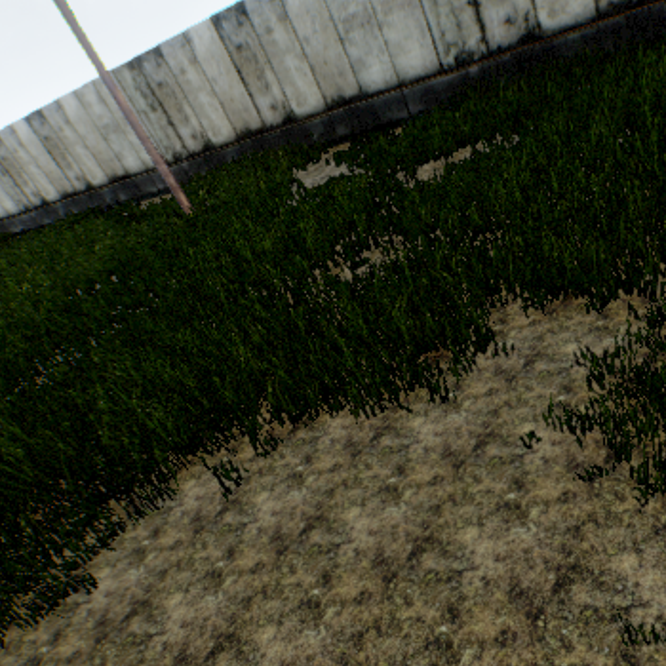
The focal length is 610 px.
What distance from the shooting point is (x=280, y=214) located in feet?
37.0

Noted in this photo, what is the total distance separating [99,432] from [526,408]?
4.39 meters

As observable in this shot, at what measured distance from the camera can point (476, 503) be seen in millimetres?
3830

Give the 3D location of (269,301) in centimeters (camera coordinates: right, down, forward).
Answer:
(-71, -33, 786)

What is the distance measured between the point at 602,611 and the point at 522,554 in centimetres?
61

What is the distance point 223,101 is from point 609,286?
16388 millimetres

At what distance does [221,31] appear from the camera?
17849 mm

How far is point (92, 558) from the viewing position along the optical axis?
211 inches

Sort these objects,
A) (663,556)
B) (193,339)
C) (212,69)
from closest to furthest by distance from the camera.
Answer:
(663,556) → (193,339) → (212,69)

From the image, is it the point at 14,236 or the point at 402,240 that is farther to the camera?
the point at 14,236

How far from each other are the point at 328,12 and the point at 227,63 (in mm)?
3858

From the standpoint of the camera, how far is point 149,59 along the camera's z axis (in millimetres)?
20049

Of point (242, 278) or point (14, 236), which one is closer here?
point (242, 278)

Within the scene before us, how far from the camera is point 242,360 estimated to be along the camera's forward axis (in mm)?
6478

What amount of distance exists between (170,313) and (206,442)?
4.35 metres

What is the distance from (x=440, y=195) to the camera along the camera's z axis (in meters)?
8.65

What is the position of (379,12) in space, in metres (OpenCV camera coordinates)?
(1.22, -7.10, 14.81)

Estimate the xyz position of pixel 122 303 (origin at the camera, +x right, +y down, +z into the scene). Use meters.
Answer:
(-3.48, -0.40, 11.43)

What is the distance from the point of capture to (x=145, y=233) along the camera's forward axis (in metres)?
16.2

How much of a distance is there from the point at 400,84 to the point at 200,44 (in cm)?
619

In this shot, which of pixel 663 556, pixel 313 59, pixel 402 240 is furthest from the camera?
pixel 313 59

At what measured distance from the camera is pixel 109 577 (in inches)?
199

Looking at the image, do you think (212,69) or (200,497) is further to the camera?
(212,69)
